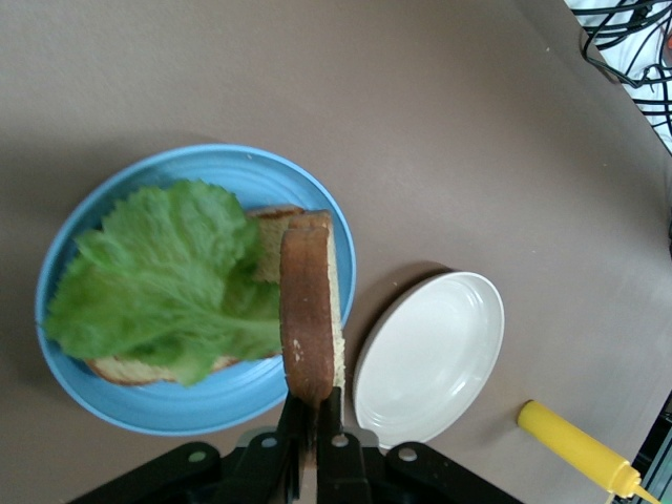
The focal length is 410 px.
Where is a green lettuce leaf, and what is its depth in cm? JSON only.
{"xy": [158, 279], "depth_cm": 21.9}
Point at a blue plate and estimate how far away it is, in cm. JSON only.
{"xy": [216, 391], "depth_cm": 29.7}
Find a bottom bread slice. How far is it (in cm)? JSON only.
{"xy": [119, 369], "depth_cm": 24.3}
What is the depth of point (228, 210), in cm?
23.5
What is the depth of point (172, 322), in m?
0.23
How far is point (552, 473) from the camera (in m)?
0.78
